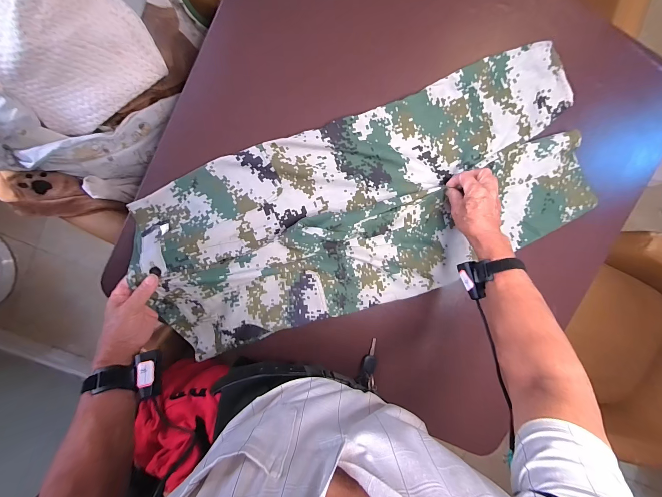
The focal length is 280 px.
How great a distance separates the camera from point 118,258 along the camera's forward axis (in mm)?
570

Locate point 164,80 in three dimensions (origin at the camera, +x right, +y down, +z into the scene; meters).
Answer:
(-0.402, -0.405, 0.673)

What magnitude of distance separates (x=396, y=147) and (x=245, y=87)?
354mm

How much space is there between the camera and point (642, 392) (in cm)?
105.2

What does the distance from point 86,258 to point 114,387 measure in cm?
121.1

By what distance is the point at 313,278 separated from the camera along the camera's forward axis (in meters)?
0.59

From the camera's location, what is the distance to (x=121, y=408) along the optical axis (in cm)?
41.6

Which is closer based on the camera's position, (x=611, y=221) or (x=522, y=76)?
(x=522, y=76)

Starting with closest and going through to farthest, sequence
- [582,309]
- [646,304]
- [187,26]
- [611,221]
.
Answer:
1. [611,221]
2. [187,26]
3. [646,304]
4. [582,309]

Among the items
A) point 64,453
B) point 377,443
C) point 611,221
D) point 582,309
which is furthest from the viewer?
point 582,309

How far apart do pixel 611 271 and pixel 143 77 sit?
1620mm

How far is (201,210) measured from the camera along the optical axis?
55.1 cm

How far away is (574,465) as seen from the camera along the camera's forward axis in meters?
0.27

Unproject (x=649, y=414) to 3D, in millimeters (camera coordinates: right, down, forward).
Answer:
(1185, 615, 1035)

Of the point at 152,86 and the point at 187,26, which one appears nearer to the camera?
the point at 152,86

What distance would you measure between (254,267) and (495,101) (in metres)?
0.60

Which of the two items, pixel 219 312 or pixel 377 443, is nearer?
pixel 377 443

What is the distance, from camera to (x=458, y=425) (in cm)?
64.0

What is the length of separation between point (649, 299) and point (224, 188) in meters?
1.48

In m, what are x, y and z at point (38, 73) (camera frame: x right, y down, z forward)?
(-0.581, -0.348, 0.554)

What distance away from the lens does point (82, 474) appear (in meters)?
0.35

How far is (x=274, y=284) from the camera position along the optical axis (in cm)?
58.4

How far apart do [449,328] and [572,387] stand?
30.2 centimetres
